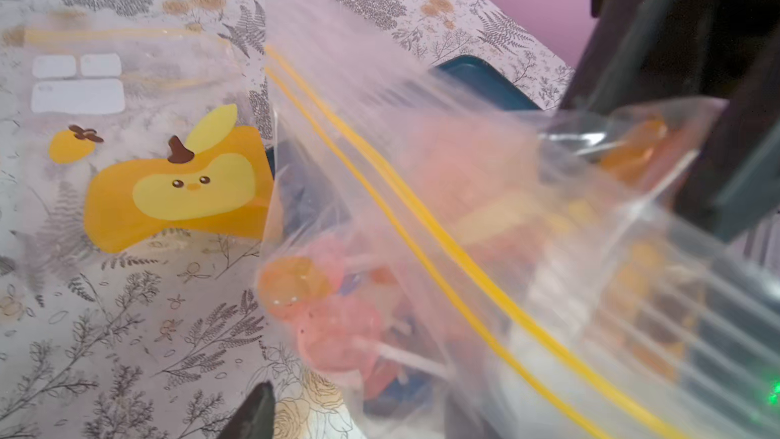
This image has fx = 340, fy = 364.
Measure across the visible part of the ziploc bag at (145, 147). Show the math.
True size ≈ 19.2 cm
Edges: (20, 146), (264, 148)
Size in the image = √((264 − 20)² + (148 − 146)²) = 244 px
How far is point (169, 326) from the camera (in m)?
0.231
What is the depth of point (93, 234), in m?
0.213
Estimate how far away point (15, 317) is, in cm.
21.3
